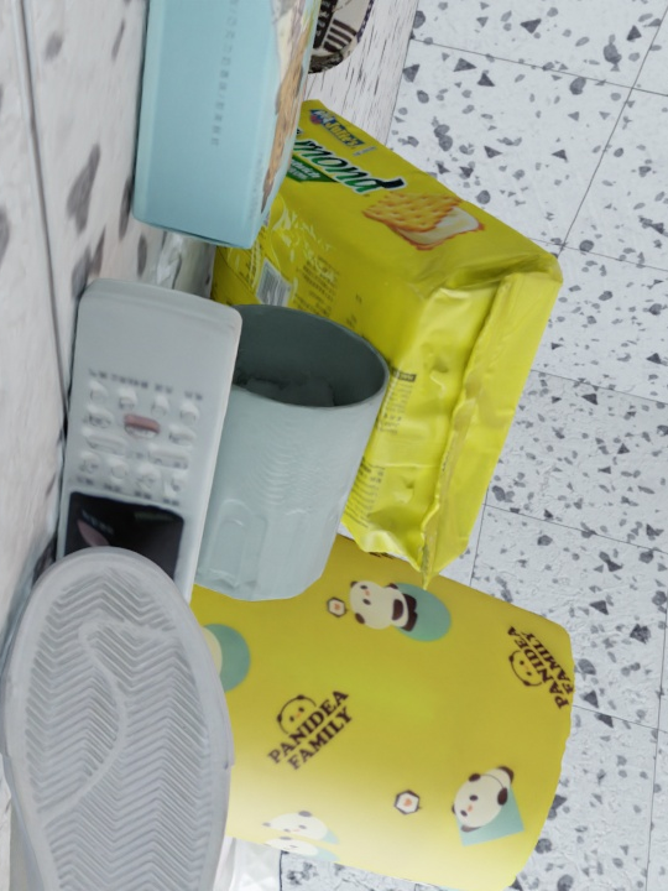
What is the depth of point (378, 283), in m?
0.532
